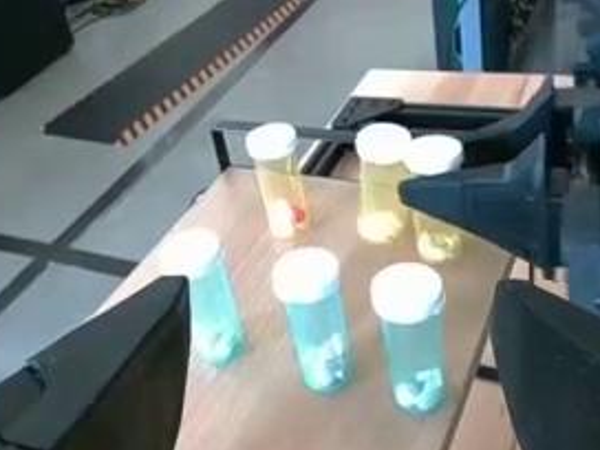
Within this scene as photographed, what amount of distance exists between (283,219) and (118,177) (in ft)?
7.046

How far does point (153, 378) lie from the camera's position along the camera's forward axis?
0.276 ft

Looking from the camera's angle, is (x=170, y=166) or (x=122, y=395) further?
(x=170, y=166)

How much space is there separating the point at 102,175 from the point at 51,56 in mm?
1298

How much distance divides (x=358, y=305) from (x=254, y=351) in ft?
0.180

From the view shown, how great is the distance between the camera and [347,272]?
1.216 ft

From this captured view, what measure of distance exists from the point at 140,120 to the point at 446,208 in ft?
8.501

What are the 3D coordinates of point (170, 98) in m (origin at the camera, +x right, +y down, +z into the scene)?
(-0.531, -0.521, 2.904)

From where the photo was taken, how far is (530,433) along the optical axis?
0.315 feet

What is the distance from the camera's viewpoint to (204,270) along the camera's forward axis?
1.018 feet

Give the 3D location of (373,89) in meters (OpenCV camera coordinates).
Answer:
(0.087, -0.161, 0.843)

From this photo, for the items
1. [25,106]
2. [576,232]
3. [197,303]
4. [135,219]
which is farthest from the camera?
[25,106]

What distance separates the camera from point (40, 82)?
3.277m

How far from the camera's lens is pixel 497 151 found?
34.9 cm

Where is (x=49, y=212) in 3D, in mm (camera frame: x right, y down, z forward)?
(-824, -41, 2336)

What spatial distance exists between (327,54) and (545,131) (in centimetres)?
272.0

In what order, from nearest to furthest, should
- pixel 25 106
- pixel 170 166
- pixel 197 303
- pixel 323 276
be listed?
pixel 323 276, pixel 197 303, pixel 170 166, pixel 25 106

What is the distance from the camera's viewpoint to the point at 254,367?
0.331 metres

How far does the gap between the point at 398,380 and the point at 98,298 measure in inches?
69.05

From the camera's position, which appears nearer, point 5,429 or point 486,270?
point 5,429

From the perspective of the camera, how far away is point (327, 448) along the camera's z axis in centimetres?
29.0

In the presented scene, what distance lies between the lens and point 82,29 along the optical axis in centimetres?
379.3

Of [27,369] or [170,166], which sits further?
[170,166]
